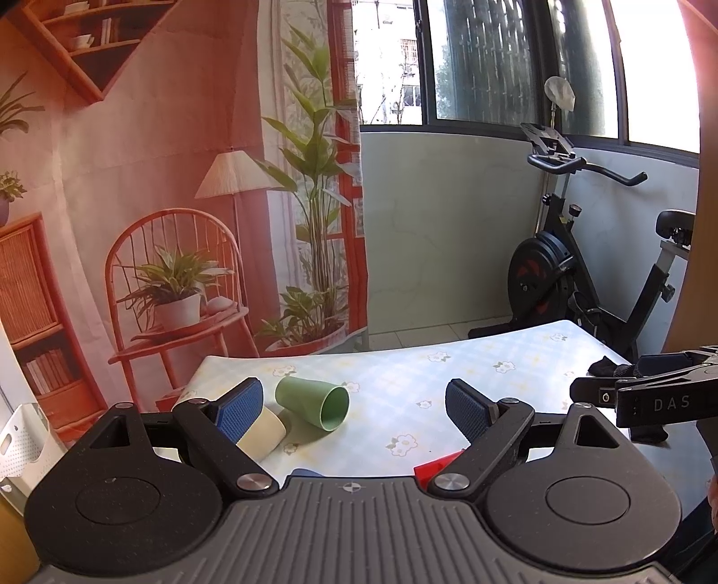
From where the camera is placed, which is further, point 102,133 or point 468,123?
point 468,123

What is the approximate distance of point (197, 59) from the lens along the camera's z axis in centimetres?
63.7

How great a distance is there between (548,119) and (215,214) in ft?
5.615

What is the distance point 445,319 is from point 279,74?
1.368 meters

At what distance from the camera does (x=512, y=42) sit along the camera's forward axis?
129.3 cm

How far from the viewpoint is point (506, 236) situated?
1.564m

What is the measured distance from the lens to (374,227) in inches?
57.35

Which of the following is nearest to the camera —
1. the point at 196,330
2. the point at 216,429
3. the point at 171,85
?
the point at 216,429

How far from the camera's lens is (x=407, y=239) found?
150.6cm

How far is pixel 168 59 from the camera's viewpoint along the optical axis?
0.587 metres

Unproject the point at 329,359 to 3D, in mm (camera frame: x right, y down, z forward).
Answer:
(-46, 110, 665)

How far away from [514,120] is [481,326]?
1.182 meters

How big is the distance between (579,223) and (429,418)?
4.474 ft

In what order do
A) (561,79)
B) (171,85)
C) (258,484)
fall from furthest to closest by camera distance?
(561,79)
(171,85)
(258,484)

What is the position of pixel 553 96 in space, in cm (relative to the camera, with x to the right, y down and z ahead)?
(101.6, -104.9, 122.6)

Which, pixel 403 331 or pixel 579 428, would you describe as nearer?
pixel 579 428

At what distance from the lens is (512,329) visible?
1500 mm

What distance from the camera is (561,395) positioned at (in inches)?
19.15

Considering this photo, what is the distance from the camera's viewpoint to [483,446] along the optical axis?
0.236ft

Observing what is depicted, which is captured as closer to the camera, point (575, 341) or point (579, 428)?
point (579, 428)

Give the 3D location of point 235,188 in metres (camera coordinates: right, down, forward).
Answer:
(-0.321, -0.319, 0.850)

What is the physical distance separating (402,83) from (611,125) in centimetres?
104.3

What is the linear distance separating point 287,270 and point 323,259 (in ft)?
0.456
